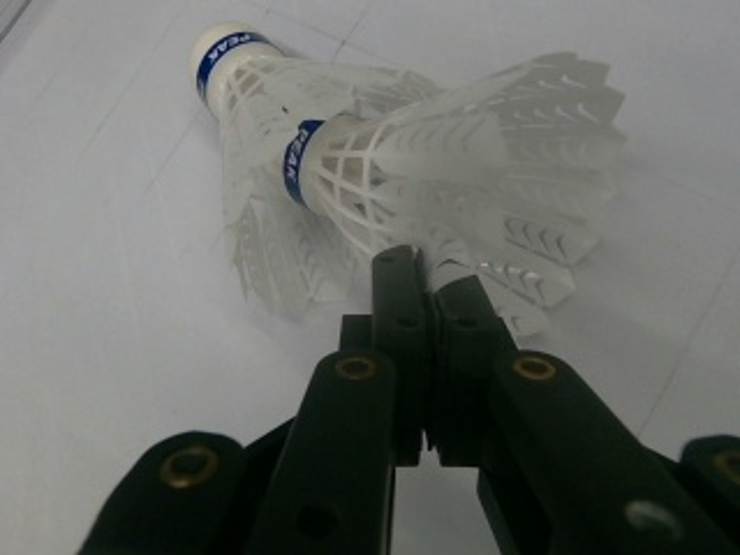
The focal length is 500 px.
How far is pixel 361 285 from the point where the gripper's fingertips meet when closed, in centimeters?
1.4

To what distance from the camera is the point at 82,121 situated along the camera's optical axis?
0.553ft

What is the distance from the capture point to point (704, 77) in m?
0.128

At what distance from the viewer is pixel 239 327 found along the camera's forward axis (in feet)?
0.462

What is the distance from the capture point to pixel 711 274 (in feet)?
0.388

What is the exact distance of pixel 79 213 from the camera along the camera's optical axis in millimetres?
161

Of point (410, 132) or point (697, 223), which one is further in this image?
point (697, 223)

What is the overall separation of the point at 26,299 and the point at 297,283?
97 mm

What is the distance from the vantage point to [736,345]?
0.114 m

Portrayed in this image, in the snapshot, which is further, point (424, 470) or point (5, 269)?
point (5, 269)

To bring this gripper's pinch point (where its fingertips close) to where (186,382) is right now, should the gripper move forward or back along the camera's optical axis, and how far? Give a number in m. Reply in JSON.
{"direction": "forward", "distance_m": 0.028}

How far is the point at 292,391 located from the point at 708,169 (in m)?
0.120

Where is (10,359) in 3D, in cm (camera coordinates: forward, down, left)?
(15.4, 2.5, 11.0)

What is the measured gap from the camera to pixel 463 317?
0.083 metres

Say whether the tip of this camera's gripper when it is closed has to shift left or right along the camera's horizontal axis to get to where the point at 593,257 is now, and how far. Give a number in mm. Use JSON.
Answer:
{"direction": "right", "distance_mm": 42}

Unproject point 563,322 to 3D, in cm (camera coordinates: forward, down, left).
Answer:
(11.5, 1.0, -4.4)

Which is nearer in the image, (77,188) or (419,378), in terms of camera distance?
(419,378)

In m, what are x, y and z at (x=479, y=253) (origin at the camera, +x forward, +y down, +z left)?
(0.107, -0.005, -0.023)

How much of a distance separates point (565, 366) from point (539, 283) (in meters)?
0.037

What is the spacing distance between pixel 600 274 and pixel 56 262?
159mm

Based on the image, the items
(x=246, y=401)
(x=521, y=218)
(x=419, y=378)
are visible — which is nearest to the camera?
(x=419, y=378)

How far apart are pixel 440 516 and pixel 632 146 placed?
10.4 centimetres

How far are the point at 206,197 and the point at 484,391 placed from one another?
11.0 cm

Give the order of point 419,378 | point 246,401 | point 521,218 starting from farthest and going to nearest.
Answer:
point 246,401, point 521,218, point 419,378

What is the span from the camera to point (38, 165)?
0.168 metres

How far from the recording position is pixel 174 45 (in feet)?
0.549

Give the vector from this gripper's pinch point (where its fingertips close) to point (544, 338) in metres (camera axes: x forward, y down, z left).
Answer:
(-0.003, 0.007, -0.028)
